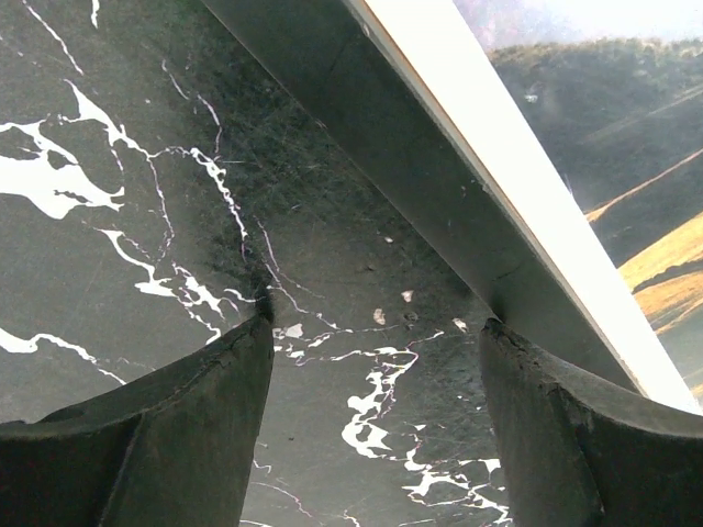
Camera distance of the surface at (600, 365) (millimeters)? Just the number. 175
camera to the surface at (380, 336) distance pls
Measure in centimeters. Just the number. 15.9
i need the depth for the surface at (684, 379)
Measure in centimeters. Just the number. 18.6
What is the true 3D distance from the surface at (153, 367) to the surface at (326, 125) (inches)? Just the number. 3.9
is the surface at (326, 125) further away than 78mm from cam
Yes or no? yes
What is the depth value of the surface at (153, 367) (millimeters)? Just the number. 157
